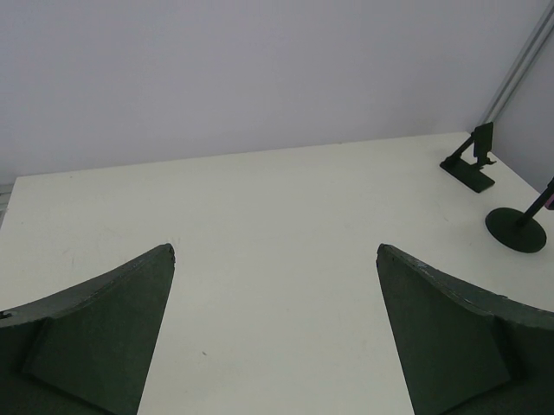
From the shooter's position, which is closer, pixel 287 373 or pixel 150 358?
pixel 150 358

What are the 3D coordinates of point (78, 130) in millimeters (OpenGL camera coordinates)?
(-374, 153, -625)

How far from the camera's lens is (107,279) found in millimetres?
102

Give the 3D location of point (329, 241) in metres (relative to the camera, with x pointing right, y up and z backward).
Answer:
(0.090, -0.052, -0.615)

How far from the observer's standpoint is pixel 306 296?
53.2cm

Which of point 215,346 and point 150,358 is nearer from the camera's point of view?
point 150,358

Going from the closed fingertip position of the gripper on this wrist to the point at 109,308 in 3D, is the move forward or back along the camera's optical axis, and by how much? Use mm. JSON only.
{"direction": "back", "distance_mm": 55}

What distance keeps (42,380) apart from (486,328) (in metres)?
0.093

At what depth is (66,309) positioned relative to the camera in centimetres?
8.0

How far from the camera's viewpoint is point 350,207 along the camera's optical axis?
683 millimetres

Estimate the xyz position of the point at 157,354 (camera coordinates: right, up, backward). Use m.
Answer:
(-0.161, -0.188, -0.449)

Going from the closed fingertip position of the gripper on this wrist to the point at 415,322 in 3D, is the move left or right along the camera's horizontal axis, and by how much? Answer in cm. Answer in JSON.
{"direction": "right", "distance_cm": 4.6}

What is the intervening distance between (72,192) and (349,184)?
21.73 inches

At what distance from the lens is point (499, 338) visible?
0.068 m

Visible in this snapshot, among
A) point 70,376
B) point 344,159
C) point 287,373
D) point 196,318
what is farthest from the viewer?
point 344,159

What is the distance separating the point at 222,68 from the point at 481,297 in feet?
2.067

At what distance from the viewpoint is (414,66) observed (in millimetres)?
744

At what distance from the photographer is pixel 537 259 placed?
24.98 inches

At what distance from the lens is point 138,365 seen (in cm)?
11.3

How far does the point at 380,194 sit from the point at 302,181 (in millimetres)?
167

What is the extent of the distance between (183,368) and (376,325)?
11.15 inches

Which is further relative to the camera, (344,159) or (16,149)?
(344,159)

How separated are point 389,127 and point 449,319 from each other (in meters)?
0.837

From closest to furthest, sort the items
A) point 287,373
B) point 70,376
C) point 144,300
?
point 70,376 < point 144,300 < point 287,373

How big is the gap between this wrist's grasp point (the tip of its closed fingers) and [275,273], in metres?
0.414

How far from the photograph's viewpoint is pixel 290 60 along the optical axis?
651 millimetres

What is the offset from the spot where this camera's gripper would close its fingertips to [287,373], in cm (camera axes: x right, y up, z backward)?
(1.3, -19.6, -30.0)
